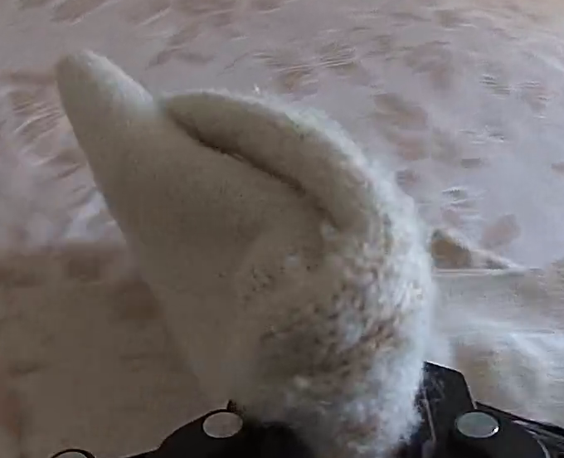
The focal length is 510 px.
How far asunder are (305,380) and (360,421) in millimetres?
11

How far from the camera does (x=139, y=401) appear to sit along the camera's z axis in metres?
0.28

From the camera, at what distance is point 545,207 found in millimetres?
483

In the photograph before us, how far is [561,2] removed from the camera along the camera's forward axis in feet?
3.21

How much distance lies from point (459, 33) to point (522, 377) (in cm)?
56.1

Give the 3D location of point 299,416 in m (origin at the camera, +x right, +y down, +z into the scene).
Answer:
(0.002, 0.030, 0.078)

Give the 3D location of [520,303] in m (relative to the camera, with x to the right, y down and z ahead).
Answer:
(0.186, 0.061, 0.369)

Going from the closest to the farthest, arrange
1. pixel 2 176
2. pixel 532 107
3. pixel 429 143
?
pixel 2 176
pixel 429 143
pixel 532 107

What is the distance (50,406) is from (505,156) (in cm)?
49.6

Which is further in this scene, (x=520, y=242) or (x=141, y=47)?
(x=141, y=47)

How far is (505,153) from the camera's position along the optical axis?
52.4 centimetres

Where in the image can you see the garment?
(269,254)

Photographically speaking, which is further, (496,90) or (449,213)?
(496,90)

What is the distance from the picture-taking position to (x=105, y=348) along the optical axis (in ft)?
0.99

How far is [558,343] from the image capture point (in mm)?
343

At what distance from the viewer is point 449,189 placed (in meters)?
0.47

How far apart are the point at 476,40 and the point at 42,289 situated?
26.61 inches

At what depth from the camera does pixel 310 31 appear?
59.5 cm
